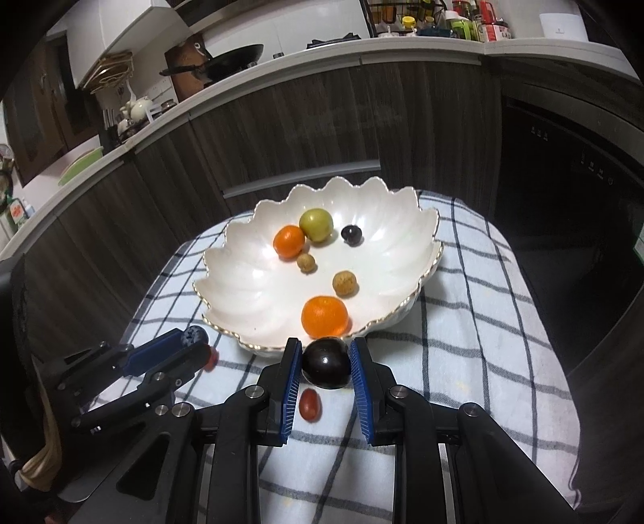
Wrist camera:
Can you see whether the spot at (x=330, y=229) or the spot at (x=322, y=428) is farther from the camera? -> the spot at (x=330, y=229)
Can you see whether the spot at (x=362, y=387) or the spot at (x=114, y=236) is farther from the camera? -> the spot at (x=114, y=236)
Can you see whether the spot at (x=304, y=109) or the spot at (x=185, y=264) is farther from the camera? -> the spot at (x=304, y=109)
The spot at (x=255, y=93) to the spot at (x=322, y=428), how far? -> 80.4 centimetres
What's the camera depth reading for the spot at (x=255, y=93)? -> 56.9 centimetres
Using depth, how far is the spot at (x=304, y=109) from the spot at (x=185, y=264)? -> 54.0 centimetres
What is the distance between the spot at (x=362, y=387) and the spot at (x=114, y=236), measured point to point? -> 104.3 centimetres
